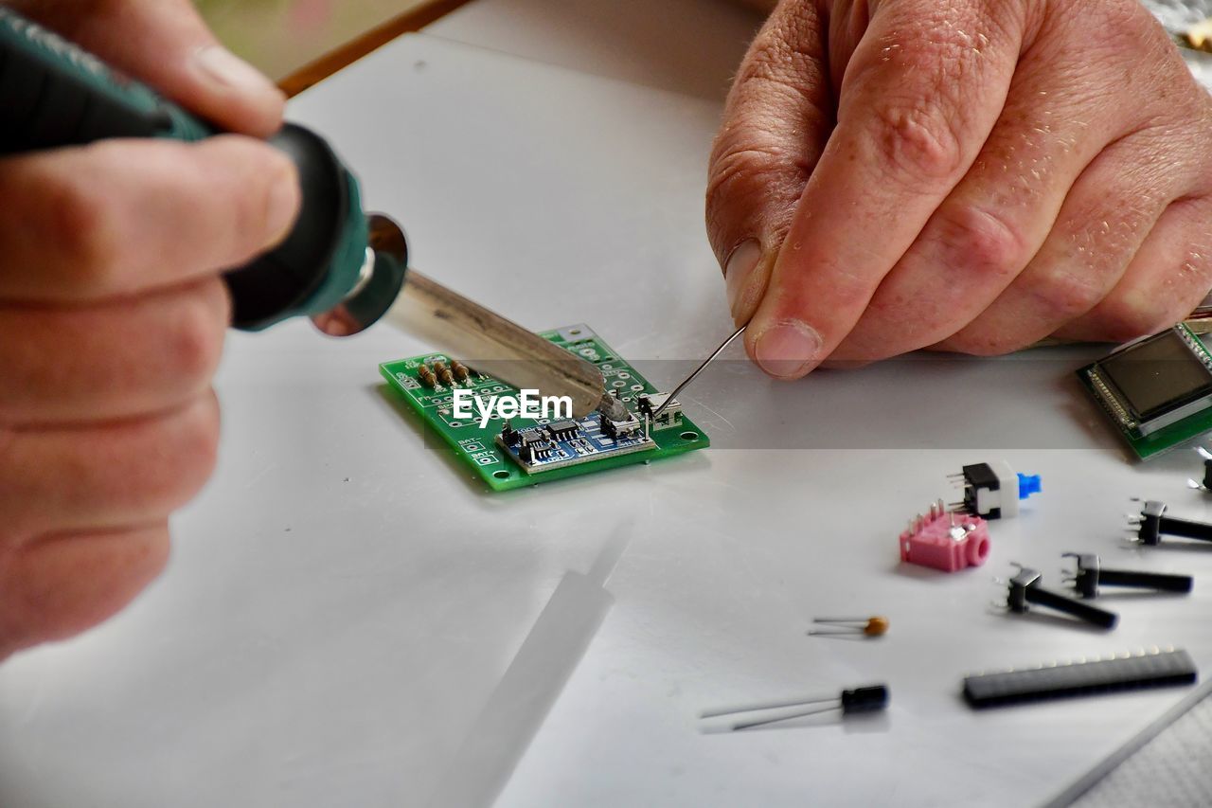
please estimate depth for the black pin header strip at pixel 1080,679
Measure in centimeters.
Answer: 32.9 centimeters.
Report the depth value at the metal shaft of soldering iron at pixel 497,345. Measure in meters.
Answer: 0.325 meters.
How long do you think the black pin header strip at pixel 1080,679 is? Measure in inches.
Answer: 1.6 inches.
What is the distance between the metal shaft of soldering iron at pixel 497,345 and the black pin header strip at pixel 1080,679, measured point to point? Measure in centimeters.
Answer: 11.4 centimeters.
